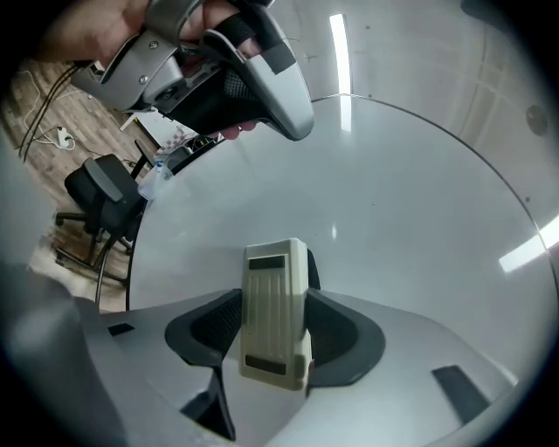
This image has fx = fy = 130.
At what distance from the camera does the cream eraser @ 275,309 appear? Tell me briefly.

About 7.7 cm from the camera.

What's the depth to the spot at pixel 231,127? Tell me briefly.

Maybe 10.1 cm.

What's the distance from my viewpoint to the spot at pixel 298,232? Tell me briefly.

Maybe 14.3 cm.

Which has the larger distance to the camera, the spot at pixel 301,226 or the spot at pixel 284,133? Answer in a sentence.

The spot at pixel 301,226 is further away.

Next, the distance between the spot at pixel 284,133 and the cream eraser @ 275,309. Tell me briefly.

Just about 13.6 cm.

